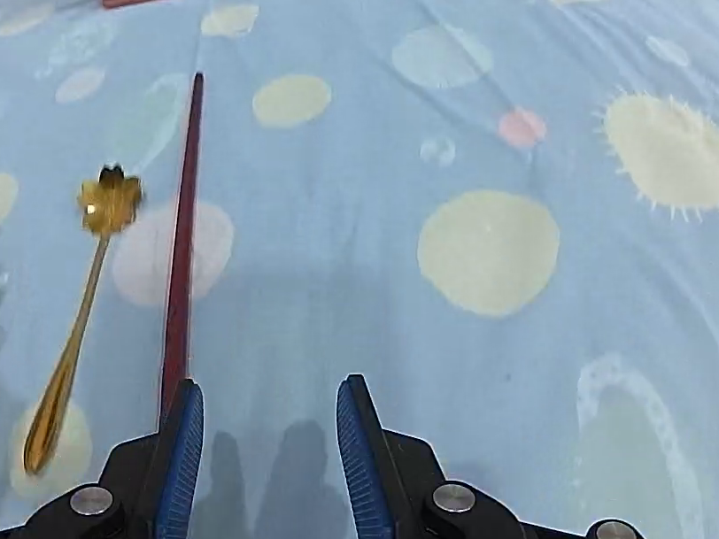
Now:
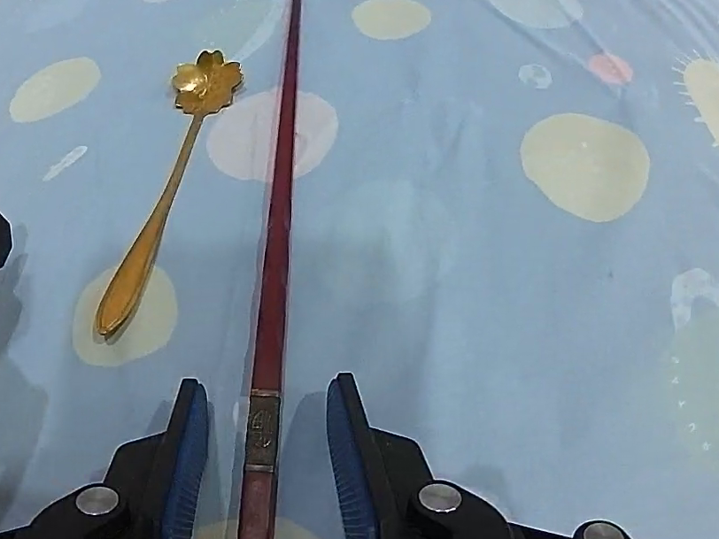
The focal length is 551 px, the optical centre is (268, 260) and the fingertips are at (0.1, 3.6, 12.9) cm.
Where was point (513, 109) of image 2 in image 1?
[412, 195]
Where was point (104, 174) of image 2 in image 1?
[25, 303]
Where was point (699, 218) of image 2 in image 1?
[616, 292]
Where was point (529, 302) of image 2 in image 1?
[420, 416]
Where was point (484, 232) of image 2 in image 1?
[375, 344]
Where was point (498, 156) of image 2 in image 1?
[394, 254]
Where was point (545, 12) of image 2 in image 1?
[453, 68]
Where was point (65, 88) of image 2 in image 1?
out of view
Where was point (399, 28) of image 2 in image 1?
[299, 113]
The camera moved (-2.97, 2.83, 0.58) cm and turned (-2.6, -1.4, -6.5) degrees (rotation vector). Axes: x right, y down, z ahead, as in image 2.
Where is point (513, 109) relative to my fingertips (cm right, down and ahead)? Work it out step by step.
Same point in image 1: (412, 195)
Lens distortion: too large to triangulate
Depth ≈ 17.3 cm
Right of the camera ≈ 8.5 cm
Down from the camera ≈ -5.3 cm
From the fingertips = (right, down, depth) − fingertips = (8.5, -5.3, 17.3) − (0.1, 3.6, 12.9) = (8.4, -8.9, 4.4) cm
Between the fingers? no
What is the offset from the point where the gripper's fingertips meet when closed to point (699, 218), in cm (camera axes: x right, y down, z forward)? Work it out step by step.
Same point in image 1: (616, 292)
Lens distortion: too large to triangulate
Depth ≈ 13.4 cm
Right of the camera ≈ 13.6 cm
Down from the camera ≈ -1.3 cm
From the fingertips = (right, down, depth) − fingertips = (13.6, -1.3, 13.4) − (0.1, 3.6, 12.9) = (13.5, -4.9, 0.5) cm
Between the fingers? no
